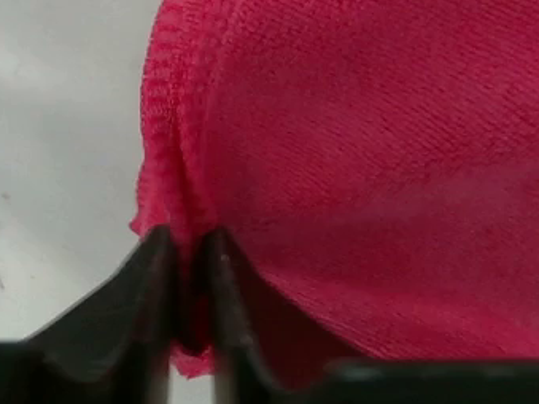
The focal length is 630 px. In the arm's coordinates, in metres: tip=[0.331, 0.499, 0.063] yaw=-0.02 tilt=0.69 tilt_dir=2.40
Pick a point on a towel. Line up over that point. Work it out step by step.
Towel: at (417, 72)
Going straight down, the gripper lands at: (271, 168)
Offset right in the picture ≈ 0.043 m
Offset up in the picture ≈ 0.045 m
Picture right, in the arm's axes = (cos(yaw), sin(yaw)) = (cos(-0.02), sin(-0.02)) = (1.000, -0.020)
Picture up, in the arm's axes = (-sin(yaw), cos(yaw)) = (0.020, 1.000)
Move = offset right · picture right + offset up · picture up = 0.043 · (1.000, -0.020) + 0.045 · (0.020, 1.000) = (0.044, 0.044) m
Goal = tip + move = (0.331, 0.499) + (0.044, 0.044) = (0.375, 0.543) m
Distance to move = √(0.044² + 0.044²) = 0.062 m
Lined up already (within 0.02 m)? 0.062 ≥ 0.02, so no
